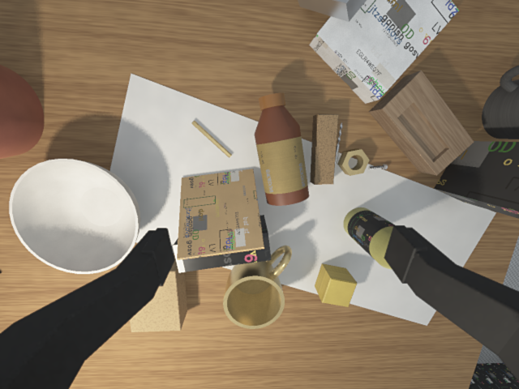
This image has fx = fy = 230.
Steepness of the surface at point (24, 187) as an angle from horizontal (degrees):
77
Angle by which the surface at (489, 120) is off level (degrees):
89
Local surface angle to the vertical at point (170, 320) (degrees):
90
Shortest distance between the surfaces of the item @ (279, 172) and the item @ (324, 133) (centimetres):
1.1
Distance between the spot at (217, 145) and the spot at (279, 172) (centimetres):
9.4
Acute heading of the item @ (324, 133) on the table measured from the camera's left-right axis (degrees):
90
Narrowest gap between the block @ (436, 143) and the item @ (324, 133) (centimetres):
4.9
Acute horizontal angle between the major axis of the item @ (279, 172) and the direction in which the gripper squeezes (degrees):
80
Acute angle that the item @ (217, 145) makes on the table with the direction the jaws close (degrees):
44
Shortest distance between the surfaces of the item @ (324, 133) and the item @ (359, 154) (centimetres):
1.1
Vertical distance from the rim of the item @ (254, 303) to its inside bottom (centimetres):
5.6
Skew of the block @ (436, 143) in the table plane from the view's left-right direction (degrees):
44
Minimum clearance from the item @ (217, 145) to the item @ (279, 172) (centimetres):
3.8
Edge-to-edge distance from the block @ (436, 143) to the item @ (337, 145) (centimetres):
3.8
